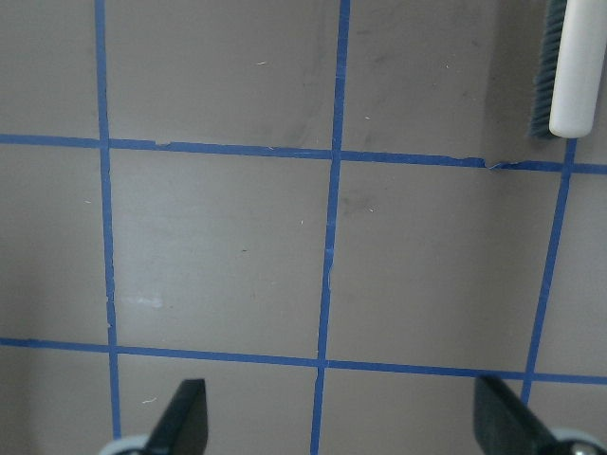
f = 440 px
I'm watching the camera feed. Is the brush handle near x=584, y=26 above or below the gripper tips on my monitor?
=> The brush handle near x=584, y=26 appears above the gripper tips in the picture.
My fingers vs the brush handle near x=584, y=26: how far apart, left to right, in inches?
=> I'd say 8.7 inches to the right.
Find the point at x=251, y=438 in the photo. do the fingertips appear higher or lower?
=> In the photo, the fingertips appear higher than the point at x=251, y=438.
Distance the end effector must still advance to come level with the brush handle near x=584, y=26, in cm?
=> Close to 23.3 centimeters.
